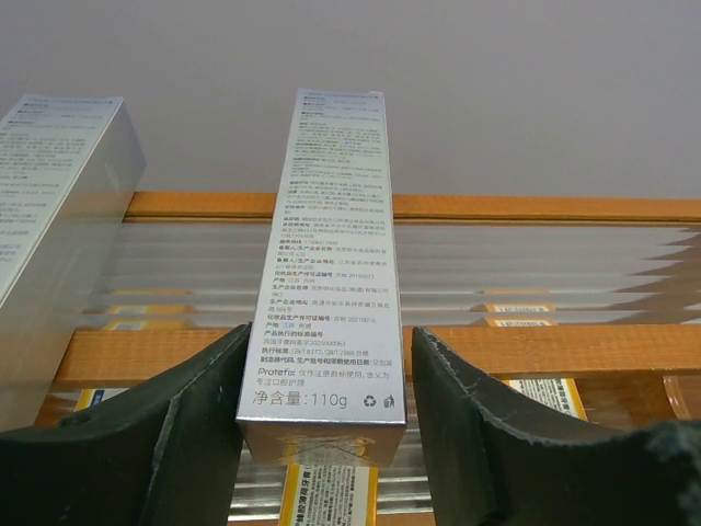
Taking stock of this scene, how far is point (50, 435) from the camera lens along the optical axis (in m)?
0.059

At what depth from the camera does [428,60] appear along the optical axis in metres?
0.292

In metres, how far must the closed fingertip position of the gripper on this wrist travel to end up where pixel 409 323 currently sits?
0.038

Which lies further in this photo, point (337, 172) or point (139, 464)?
point (337, 172)

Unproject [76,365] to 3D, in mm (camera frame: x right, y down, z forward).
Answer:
(-101, 35, 151)

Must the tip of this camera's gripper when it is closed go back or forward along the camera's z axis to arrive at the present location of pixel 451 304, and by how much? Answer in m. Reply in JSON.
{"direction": "forward", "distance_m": 0.035}

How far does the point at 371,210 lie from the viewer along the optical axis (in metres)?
0.155

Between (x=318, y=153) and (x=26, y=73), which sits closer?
(x=318, y=153)

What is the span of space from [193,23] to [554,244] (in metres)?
0.259

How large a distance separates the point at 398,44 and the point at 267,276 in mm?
221

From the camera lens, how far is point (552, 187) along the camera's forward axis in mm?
371

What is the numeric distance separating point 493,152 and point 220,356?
29.7cm

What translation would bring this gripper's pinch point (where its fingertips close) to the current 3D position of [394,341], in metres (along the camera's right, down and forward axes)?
(0.019, -0.004, -0.029)

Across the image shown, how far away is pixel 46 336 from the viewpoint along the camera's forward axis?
142mm

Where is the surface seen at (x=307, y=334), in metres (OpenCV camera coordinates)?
(-0.014, 0.019, 0.118)

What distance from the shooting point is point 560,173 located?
0.360 m

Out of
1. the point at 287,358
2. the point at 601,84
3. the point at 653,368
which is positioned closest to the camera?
the point at 287,358

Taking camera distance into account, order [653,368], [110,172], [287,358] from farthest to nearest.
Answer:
[110,172], [653,368], [287,358]

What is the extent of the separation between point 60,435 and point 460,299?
0.502 feet

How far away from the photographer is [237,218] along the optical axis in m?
0.208

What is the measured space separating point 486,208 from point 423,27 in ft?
0.459

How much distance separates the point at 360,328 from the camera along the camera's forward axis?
0.397ft

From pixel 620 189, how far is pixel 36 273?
0.417m

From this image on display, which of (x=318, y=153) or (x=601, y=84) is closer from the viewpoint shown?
(x=318, y=153)

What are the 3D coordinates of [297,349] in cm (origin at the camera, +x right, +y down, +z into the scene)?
(-1.6, 2.2, 11.5)

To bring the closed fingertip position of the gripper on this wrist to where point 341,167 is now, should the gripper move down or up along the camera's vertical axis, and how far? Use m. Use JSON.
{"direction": "up", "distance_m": 0.064}

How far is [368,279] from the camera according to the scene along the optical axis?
0.133 metres
